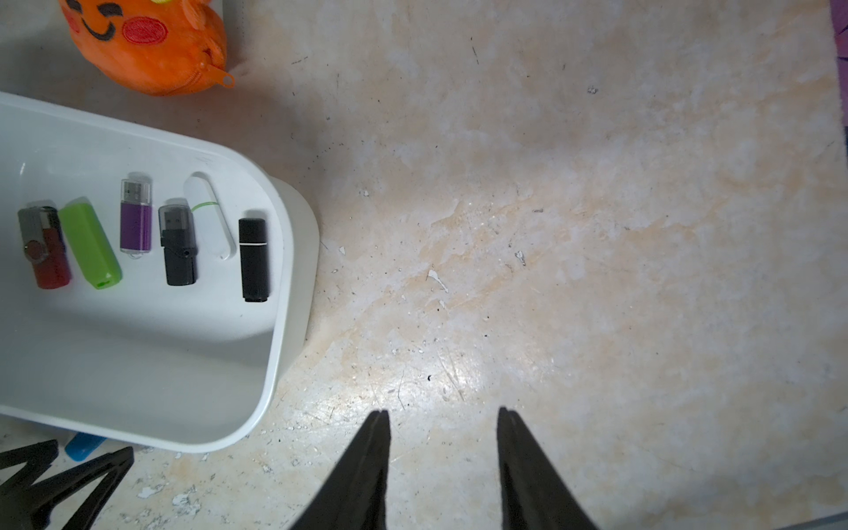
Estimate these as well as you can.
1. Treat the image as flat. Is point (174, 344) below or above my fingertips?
above
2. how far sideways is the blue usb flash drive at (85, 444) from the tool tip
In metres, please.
0.265 m to the left
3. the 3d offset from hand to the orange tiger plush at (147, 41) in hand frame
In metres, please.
0.158 m to the left, 0.116 m up, 0.133 m forward
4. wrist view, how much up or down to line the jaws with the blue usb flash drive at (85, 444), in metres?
0.131 m down
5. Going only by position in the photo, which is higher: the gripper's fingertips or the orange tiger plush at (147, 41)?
the orange tiger plush at (147, 41)
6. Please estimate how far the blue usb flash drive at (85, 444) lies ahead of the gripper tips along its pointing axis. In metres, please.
0.080 m
